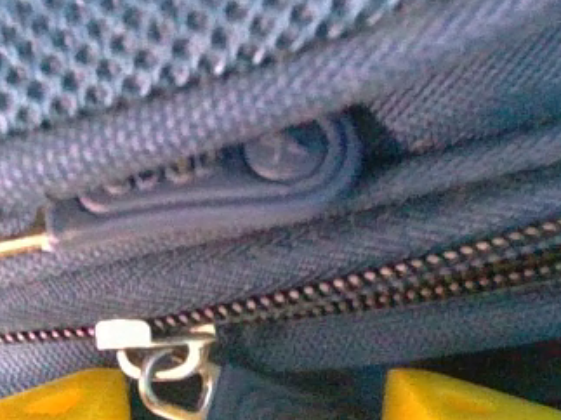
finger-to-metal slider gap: 0.02 meters
